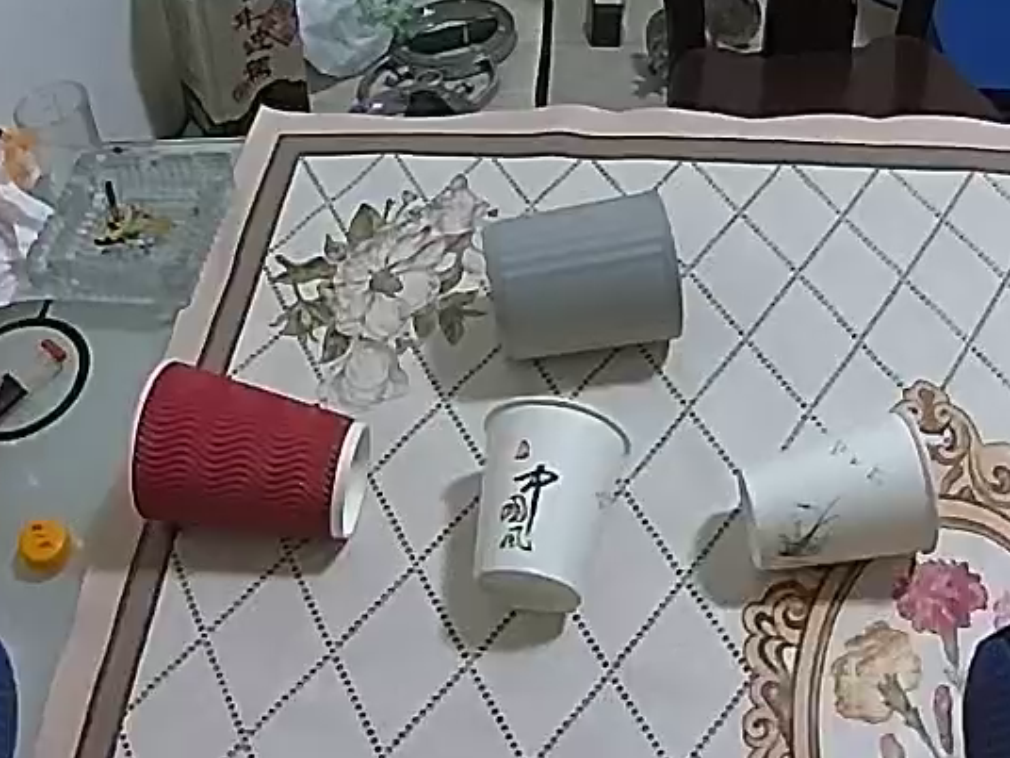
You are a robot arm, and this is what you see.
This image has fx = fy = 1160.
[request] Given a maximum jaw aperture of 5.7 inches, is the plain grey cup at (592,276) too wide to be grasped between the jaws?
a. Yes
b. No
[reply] b
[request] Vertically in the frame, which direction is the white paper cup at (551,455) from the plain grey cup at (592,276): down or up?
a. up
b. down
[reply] b
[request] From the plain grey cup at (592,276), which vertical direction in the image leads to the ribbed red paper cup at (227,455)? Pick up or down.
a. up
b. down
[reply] b
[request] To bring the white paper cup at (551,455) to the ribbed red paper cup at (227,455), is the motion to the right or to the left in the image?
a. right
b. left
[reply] b
